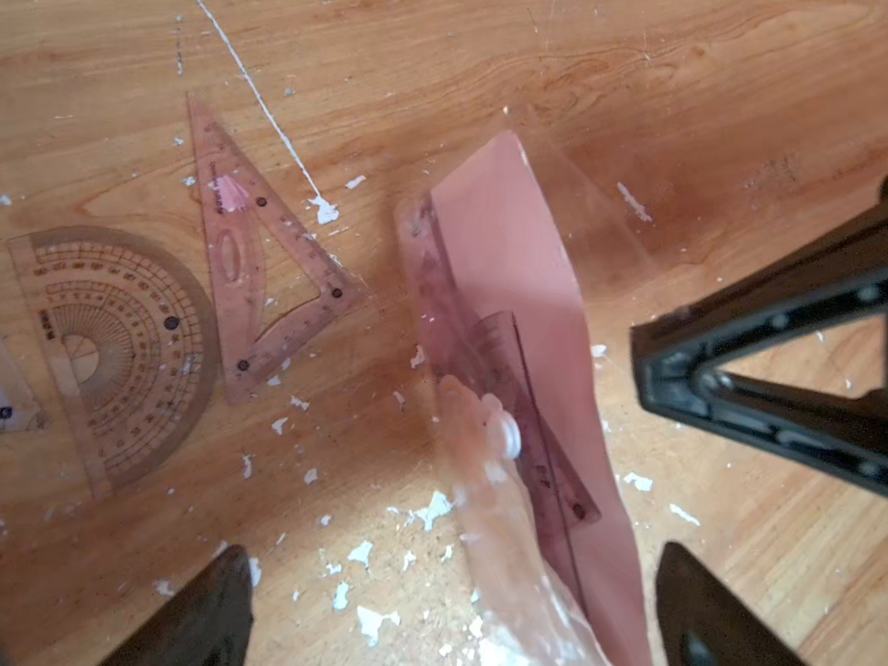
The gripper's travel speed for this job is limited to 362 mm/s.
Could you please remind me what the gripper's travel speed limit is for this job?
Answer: The gripper's travel speed limit is 362 mm/s.
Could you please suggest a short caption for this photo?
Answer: Geometry tools on a wooden surface
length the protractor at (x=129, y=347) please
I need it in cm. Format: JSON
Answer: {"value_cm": 9.1}
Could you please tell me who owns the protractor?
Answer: I can't tell who owns the protractor from this photo.
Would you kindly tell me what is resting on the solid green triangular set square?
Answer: The set square is actually transparent and pinkish rather than solid green, and nothing is plainly resting on it.
